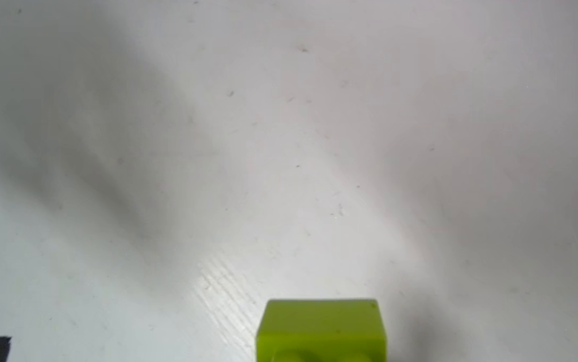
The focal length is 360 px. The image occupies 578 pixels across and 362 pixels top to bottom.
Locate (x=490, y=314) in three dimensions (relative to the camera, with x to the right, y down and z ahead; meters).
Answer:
(0.105, 0.064, 0.179)

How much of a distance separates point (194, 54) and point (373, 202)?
0.128m

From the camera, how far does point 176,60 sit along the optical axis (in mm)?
213

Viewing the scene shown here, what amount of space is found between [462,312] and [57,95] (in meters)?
0.260

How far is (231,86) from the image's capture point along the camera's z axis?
0.677 ft

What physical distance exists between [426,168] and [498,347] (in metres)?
0.094

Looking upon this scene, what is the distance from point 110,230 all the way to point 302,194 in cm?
11.6

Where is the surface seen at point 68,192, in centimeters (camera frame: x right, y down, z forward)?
(-13.1, 0.7, 22.6)

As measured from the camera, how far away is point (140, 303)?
0.216 meters

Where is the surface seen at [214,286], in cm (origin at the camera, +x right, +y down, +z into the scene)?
(-4.2, 5.6, 20.7)

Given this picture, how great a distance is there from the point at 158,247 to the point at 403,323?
14.3 centimetres

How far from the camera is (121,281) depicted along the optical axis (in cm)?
21.8

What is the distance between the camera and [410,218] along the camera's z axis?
18.7 centimetres

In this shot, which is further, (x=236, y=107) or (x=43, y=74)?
(x=43, y=74)

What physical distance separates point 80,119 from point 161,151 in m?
0.055

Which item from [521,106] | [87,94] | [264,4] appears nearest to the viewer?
[521,106]

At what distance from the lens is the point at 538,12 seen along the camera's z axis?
17.8cm

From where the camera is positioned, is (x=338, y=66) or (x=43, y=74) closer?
(x=338, y=66)

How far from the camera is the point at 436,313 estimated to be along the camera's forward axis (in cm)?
18.4

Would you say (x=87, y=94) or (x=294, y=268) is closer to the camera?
(x=294, y=268)

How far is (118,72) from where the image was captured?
0.220 meters

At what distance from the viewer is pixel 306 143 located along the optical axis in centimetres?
19.8

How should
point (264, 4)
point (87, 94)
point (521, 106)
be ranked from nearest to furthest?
1. point (521, 106)
2. point (264, 4)
3. point (87, 94)
